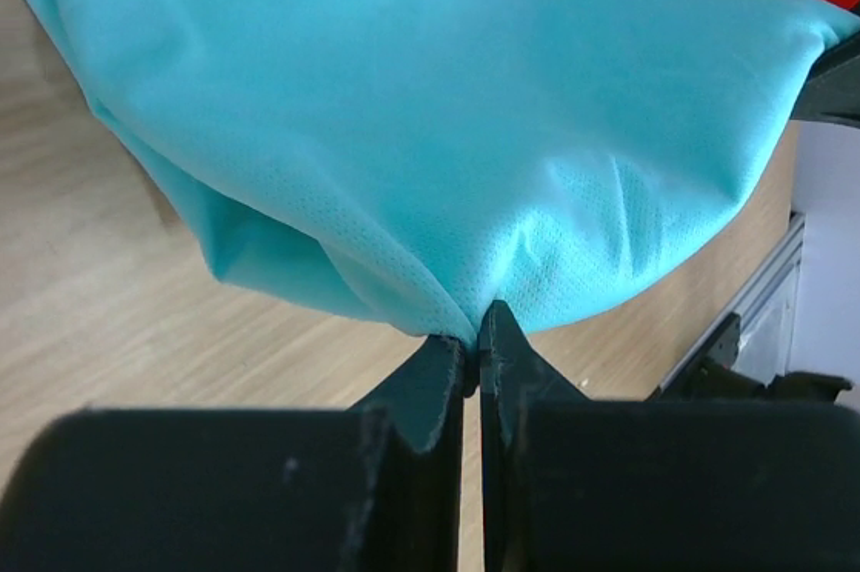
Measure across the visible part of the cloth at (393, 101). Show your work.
Real size: about 21.9 cm
Edge pixels: (88, 97), (791, 107)
Size in the image = sqrt((791 - 88)^2 + (107 - 97)^2) = 703 px
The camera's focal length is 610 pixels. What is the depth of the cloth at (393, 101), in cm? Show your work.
Distance = focal length * real size / size in the image = 610 * 21.9 / 703 = 19.0 cm
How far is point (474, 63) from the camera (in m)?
0.210
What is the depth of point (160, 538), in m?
0.029
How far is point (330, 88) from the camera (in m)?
0.193
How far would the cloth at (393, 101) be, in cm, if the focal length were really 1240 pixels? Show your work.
Distance = focal length * real size / size in the image = 1240 * 21.9 / 703 = 38.6 cm
